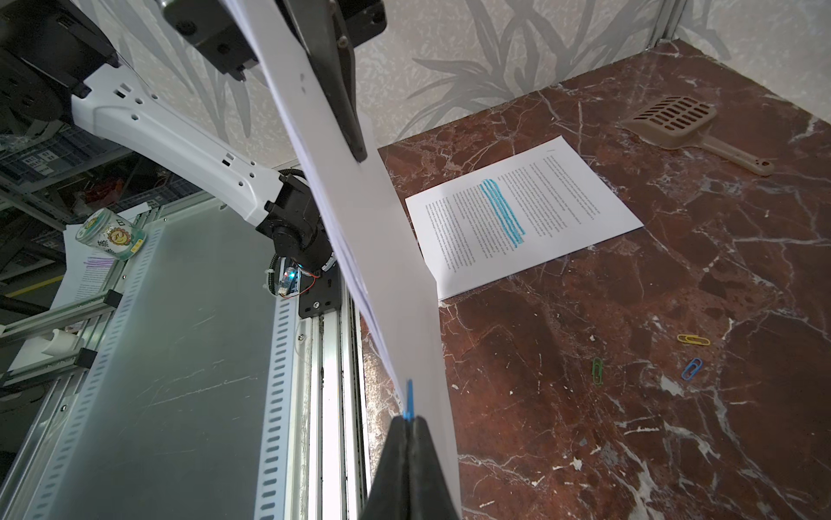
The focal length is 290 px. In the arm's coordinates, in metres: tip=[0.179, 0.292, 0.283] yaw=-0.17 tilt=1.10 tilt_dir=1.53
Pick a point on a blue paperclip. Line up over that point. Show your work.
Blue paperclip: pixel (409, 398)
Going straight down, the gripper lands at: (472, 468)
Offset right in the picture ≈ 0.000 m
Offset up in the picture ≈ 0.009 m
Picture right, in the arm's axes = (cos(yaw), sin(yaw)) = (cos(-0.17), sin(-0.17)) = (0.986, -0.169)
Picture up, in the arm's axes = (-sin(yaw), cos(yaw)) = (0.169, 0.986)
Move = offset right · picture right + offset up · picture up = 0.000 · (0.986, -0.169) + 0.009 · (0.169, 0.986) = (0.002, 0.009) m
Goal = tip + move = (0.179, 0.292) + (0.002, 0.009) = (0.181, 0.301) m
Distance to move = √(0.002² + 0.009²) = 0.009 m
Lined up already (within 0.02 m)? 0.009 < 0.02, so yes
